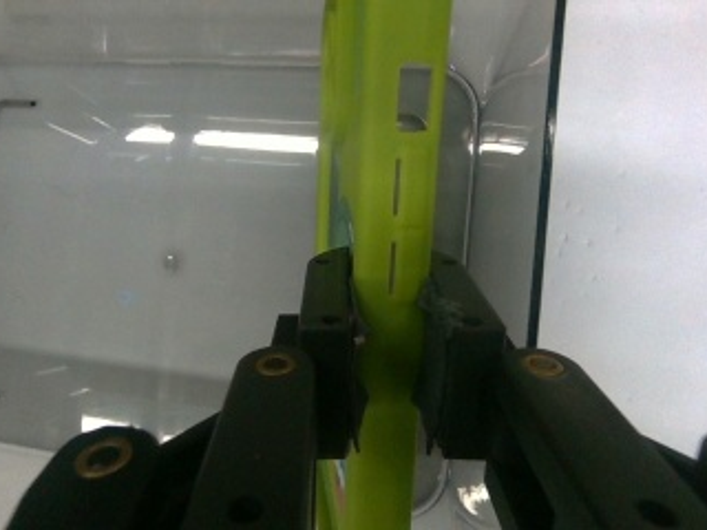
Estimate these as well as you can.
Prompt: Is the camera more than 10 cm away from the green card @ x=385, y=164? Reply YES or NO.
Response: NO

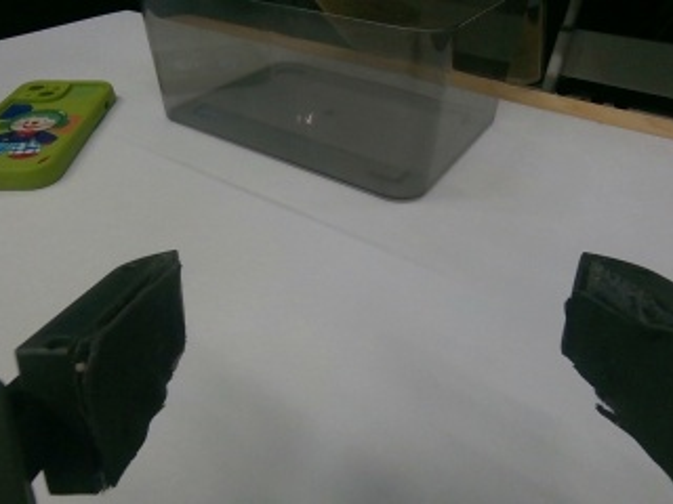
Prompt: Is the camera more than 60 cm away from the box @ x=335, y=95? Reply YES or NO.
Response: NO

